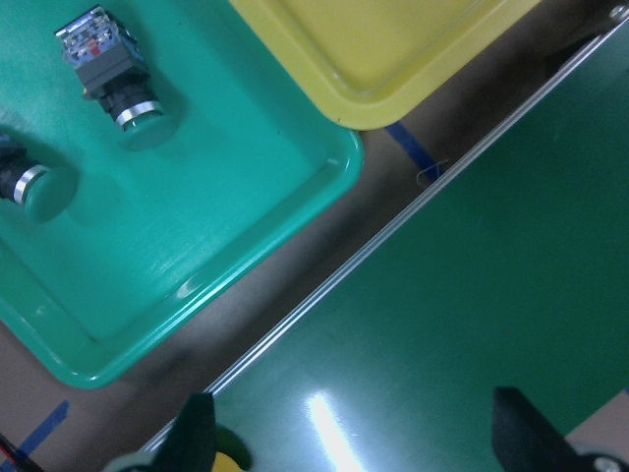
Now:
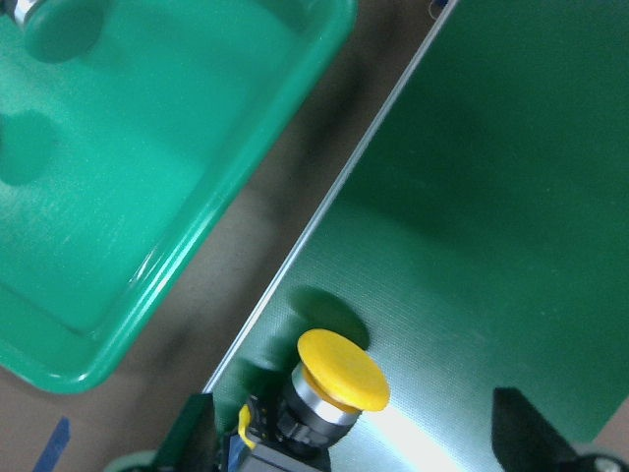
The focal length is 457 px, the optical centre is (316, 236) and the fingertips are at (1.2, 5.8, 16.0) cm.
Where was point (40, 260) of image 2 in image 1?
[84, 281]
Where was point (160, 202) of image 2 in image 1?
[184, 262]
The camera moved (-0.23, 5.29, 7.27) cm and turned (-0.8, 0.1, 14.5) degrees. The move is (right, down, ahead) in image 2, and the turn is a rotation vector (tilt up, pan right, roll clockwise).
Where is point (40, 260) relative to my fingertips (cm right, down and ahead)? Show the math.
Match in image 1: (84, 281)
Lens distortion: small
Corrected for the turn = (84, 281) rotated by (0.8, -0.1, -14.5) degrees = (101, 331)
Shift in y = 331 - 260 = 71 px
Pixels from centre = 331 - 236 = 95 px
Depth = (focal length * move down - pixels from centre * move ahead) / shift = (457 * 5.29 - 95 * 7.27) / 71 = (2417.53 - 690.65) / 71 = 1726.88 / 71 = 24.3 cm
Right of the camera = (x - centre x) * depth / focal length = (40 - 316) * 24.3 / 457 = -14.7 cm
Down from the camera = (y - centre y) * depth / focal length = (260 - 236) * 24.3 / 457 = 1.3 cm
From the fingertips = (right, down, depth) - fingertips = (-14.7, 1.3, 24.3) - (1.2, 5.8, 16.0) = (-15.9, -4.5, 8.3) cm
Between the fingers? no
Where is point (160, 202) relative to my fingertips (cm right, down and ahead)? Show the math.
Match in image 1: (184, 262)
Lens distortion: small
Corrected for the turn = (184, 262) rotated by (0.8, -0.1, -14.5) degrees = (193, 288)
Shift in y = 288 - 202 = 86 px
Pixels from centre = 288 - 236 = 52 px
Depth = (focal length * move down - pixels from centre * move ahead) / shift = (457 * 5.29 - 52 * 7.27) / 86 = (2417.53 - 378.04) / 86 = 2039.49 / 86 = 23.7 cm
Right of the camera = (x - centre x) * depth / focal length = (160 - 316) * 23.7 / 457 = -8.1 cm
Down from the camera = (y - centre y) * depth / focal length = (202 - 236) * 23.7 / 457 = -1.8 cm
From the fingertips = (right, down, depth) - fingertips = (-8.1, -1.8, 23.7) - (1.2, 5.8, 16.0) = (-9.3, -7.6, 7.7) cm
Between the fingers? no
